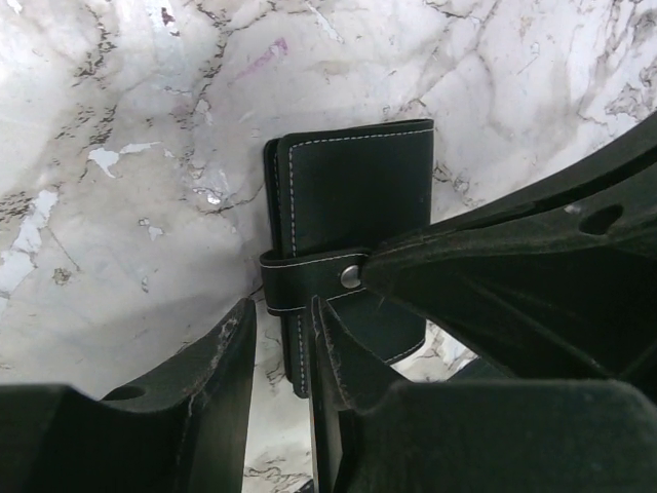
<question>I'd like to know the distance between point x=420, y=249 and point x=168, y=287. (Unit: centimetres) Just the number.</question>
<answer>8.6</answer>
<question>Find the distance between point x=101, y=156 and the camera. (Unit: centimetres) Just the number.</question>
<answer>13.0</answer>
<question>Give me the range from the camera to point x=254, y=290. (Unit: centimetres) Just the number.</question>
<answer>17.2</answer>
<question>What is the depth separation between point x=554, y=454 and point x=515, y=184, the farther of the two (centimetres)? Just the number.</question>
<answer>22.0</answer>
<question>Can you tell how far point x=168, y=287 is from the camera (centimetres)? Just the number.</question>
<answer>15.2</answer>
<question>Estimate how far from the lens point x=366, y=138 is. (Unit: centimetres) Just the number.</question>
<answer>16.3</answer>
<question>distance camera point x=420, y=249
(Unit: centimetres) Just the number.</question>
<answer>14.2</answer>
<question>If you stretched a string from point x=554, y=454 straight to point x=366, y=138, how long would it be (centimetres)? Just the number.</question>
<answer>14.2</answer>
